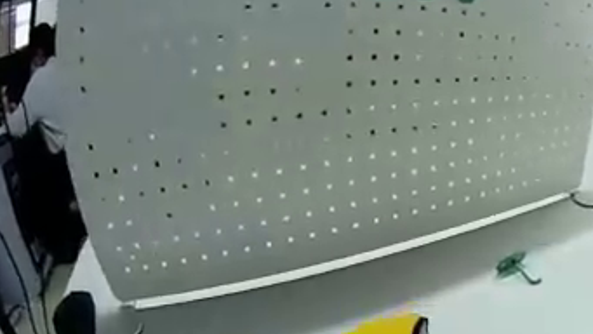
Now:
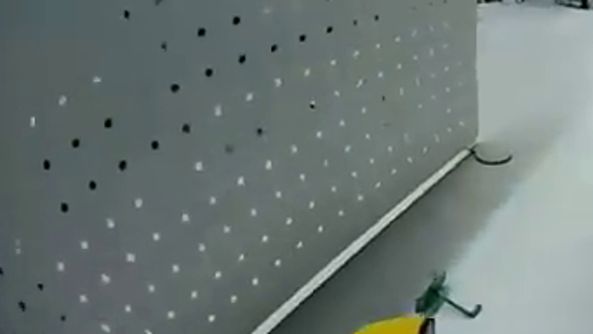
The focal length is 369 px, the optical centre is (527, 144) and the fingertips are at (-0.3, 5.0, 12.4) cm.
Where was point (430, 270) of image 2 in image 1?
[514, 254]
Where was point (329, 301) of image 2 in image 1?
[428, 254]
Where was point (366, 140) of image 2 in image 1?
[483, 160]
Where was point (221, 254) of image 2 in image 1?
[340, 197]
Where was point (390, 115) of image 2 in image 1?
[512, 148]
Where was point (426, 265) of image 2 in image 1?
[512, 251]
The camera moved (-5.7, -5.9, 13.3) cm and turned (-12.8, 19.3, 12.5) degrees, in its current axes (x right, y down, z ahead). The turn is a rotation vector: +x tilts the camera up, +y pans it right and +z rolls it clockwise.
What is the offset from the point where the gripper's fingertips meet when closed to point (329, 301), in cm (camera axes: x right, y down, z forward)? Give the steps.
In image 1: (428, 254)
Lens distortion: too large to triangulate
Depth ~ 25.9 cm
Right of the camera ~ -16.8 cm
Down from the camera ~ 13.3 cm
From the fingertips = (right, down, depth) - fingertips = (-16.8, 13.3, 25.9) - (-0.3, 5.0, 12.4) = (-16.5, 8.3, 13.5) cm
Would the fingertips close on that exact spot? no
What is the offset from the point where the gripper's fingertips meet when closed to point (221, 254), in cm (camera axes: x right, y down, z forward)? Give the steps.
In image 1: (340, 197)
Lens distortion: too large to triangulate
Depth ~ 17.9 cm
Right of the camera ~ -21.0 cm
Down from the camera ~ 7.5 cm
From the fingertips = (right, down, depth) - fingertips = (-21.0, 7.5, 17.9) - (-0.3, 5.0, 12.4) = (-20.7, 2.5, 5.5) cm
Would the fingertips close on that exact spot? no
